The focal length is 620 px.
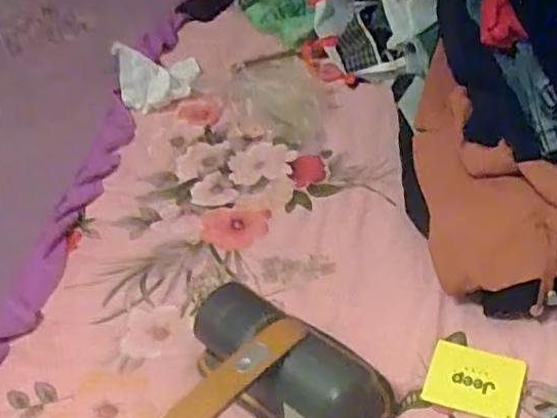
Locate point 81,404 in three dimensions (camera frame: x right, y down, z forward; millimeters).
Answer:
(-194, 195, 625)

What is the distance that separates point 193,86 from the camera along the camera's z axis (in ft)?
3.32

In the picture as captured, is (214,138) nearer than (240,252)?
No

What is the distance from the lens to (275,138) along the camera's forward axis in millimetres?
928

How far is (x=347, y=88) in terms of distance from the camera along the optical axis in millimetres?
988

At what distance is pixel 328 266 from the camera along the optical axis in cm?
73.5

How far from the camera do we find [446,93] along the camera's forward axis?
787 mm

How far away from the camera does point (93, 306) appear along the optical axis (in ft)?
2.37

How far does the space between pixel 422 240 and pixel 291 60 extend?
463mm

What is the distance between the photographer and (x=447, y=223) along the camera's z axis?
696mm

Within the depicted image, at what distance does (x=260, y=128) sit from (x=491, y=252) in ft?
1.43

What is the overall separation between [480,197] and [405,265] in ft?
0.37

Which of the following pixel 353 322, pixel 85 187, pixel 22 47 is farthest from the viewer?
pixel 22 47

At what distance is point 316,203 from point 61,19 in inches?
28.86

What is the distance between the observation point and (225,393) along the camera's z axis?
1.645ft

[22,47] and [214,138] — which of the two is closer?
[214,138]

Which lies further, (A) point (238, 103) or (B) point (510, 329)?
(A) point (238, 103)

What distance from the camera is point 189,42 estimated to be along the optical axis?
116.4cm

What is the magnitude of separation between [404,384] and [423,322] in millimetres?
72

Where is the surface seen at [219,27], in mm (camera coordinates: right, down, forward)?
(-98, -309, 1141)

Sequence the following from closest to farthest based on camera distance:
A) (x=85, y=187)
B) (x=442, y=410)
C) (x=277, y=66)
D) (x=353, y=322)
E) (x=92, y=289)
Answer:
1. (x=442, y=410)
2. (x=353, y=322)
3. (x=92, y=289)
4. (x=85, y=187)
5. (x=277, y=66)

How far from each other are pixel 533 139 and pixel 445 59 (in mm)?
217

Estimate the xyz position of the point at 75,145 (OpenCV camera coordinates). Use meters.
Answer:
(-0.316, -0.095, 1.044)
